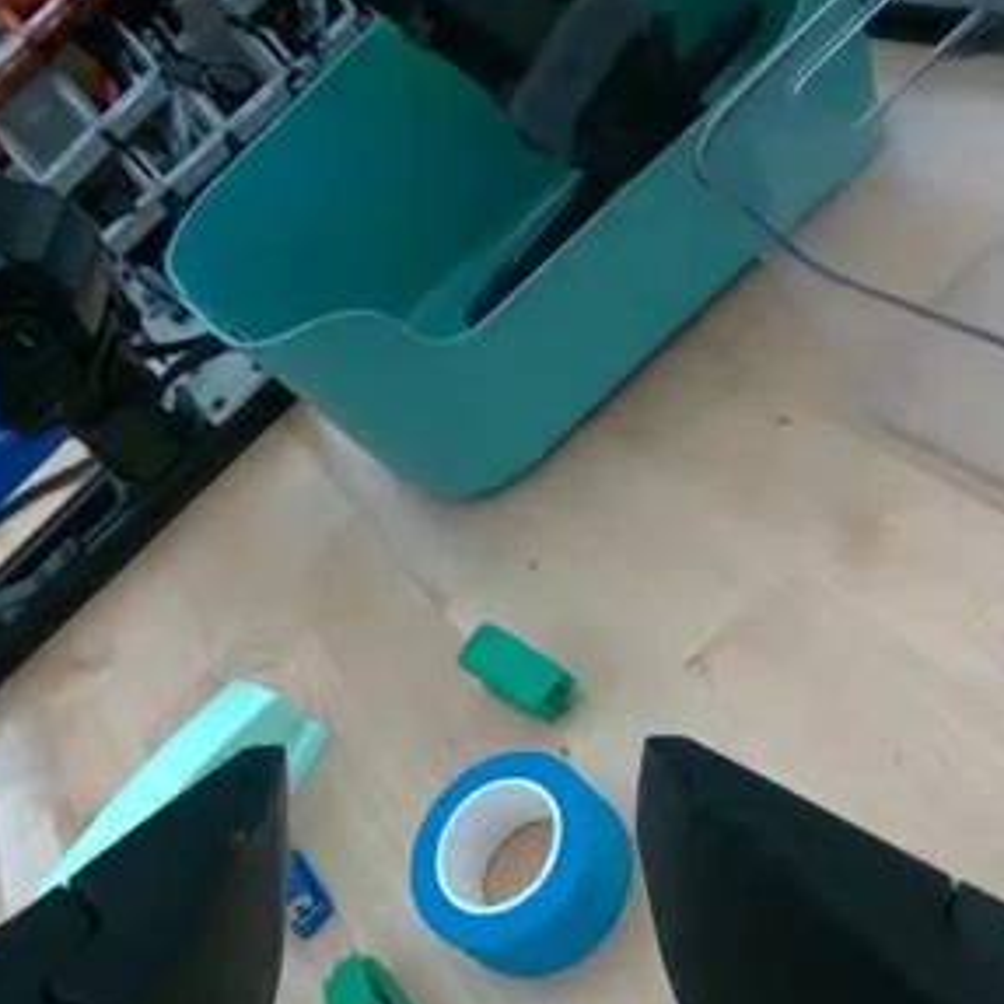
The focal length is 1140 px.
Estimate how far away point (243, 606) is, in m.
0.532
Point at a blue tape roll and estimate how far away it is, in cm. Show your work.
Pixel: (529, 935)
Opposite edges: (446, 792), (596, 943)
Span in the image = sqrt((596 - 446)^2 + (943 - 792)^2) = 213 px
Physical span ≈ 6.4 cm
Depth = focal length * physical span / span in the image = 1140 * 6.4 / 213 = 34.3 cm
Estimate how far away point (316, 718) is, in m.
0.456
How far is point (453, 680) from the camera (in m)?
0.421
